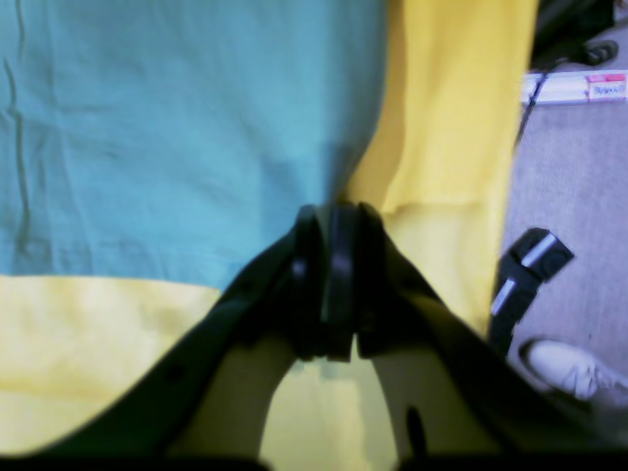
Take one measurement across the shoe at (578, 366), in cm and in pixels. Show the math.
Physical span ≈ 11.8 cm
Edge pixels: (567, 394), (585, 351)
Span in the image = √((585 − 567)² + (394 − 351)²) = 47 px
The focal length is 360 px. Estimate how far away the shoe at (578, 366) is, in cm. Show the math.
Depth = focal length × physical span / span in the image = 360 × 11.8 / 47 = 90.4 cm
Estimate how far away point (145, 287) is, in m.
0.19
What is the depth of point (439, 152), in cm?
16.9
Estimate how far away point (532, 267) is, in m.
0.89
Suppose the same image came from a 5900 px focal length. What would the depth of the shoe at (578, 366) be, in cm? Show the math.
Depth = focal length × physical span / span in the image = 5900 × 11.8 / 47 = 1481.3 cm
